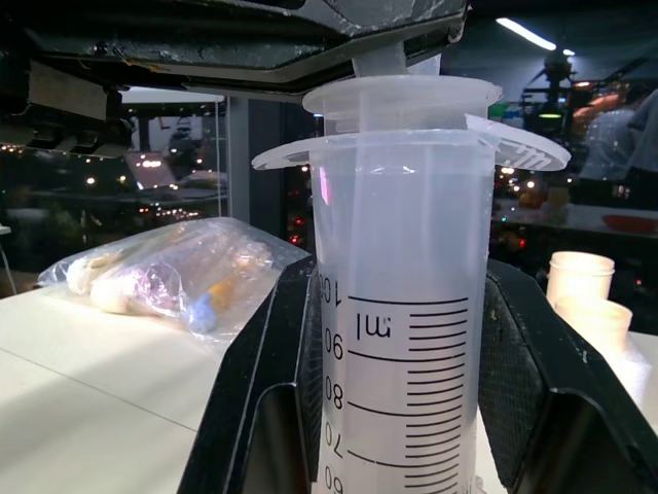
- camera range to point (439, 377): 72 millimeters
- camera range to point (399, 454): 75 millimeters
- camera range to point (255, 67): 70 millimeters
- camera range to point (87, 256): 548 millimeters
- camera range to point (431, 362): 71 millimeters
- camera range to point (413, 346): 71 millimeters
